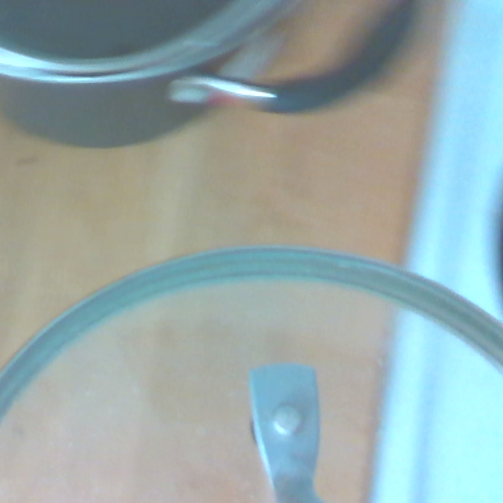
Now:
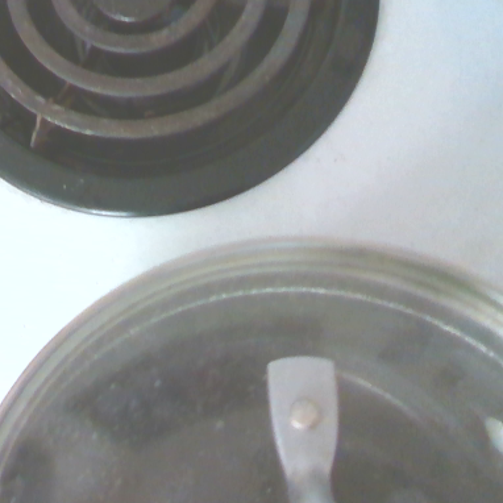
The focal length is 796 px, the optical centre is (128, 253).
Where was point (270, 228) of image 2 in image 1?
out of view
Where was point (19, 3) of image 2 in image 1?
out of view
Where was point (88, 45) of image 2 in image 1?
out of view
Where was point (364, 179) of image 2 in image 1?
out of view
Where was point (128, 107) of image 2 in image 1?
out of view
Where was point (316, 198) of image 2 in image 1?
out of view
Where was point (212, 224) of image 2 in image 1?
out of view
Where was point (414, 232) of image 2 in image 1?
out of view
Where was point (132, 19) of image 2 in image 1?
out of view
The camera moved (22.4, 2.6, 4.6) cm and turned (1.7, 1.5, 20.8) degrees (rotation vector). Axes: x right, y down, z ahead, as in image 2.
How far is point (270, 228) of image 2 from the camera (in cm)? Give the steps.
Same point in image 1: out of view, so can't triangulate
Estimated depth ≈ 29.7 cm
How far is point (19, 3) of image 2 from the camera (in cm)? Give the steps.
Same point in image 1: out of view, so can't triangulate
Estimated depth ≈ 31.7 cm
